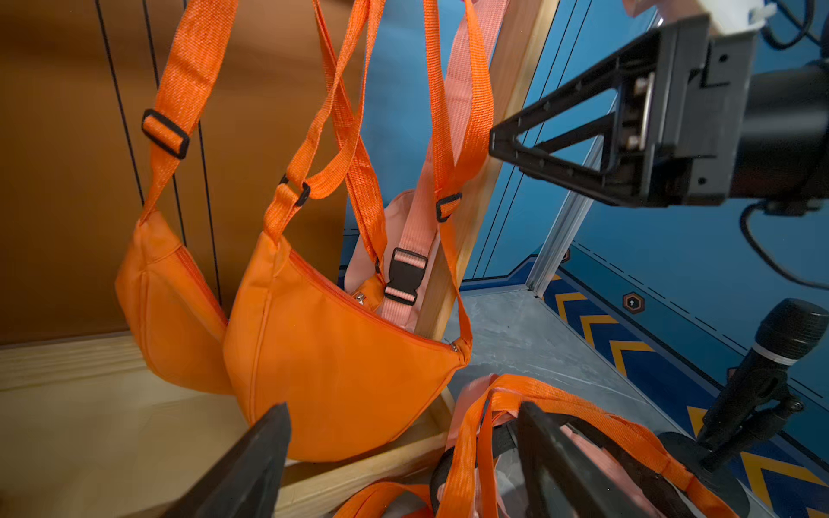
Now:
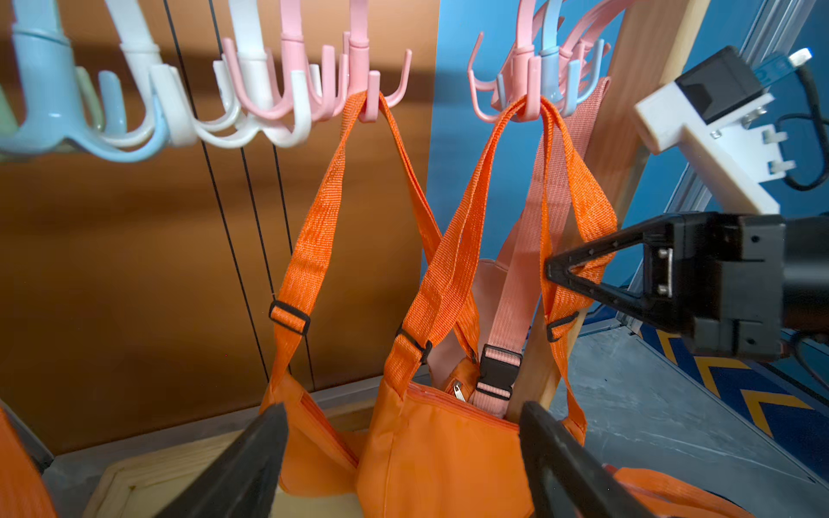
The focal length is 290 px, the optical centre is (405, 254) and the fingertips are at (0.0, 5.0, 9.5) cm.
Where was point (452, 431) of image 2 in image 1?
[344, 326]
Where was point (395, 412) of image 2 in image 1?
[269, 261]
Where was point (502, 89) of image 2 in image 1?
out of view
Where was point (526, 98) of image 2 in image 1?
out of view
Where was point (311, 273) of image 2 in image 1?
[194, 84]
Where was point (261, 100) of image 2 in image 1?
out of view
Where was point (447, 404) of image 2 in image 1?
[342, 300]
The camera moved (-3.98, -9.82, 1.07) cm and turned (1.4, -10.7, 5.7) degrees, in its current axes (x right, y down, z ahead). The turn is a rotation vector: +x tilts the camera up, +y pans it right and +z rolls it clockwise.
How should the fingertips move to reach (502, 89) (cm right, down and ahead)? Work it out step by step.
Same point in image 1: out of view, so can't triangulate
Depth ~ 18.0 cm
Right of the camera ~ 6.0 cm
Down from the camera ~ -9.6 cm
From the fingertips = (right, down, depth) - fingertips = (6.0, -9.6, 18.0) - (0.0, 5.0, 9.5) = (6.0, -14.6, 8.5) cm
Would the fingertips close on that exact spot? no
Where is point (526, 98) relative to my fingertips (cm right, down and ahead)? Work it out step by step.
Same point in image 1: out of view, so can't triangulate
Depth ~ 16.6 cm
Right of the camera ~ 6.9 cm
Down from the camera ~ -8.3 cm
From the fingertips = (right, down, depth) - fingertips = (6.9, -8.3, 16.6) - (0.0, 5.0, 9.5) = (6.9, -13.3, 7.1) cm
Would the fingertips close on that exact spot? no
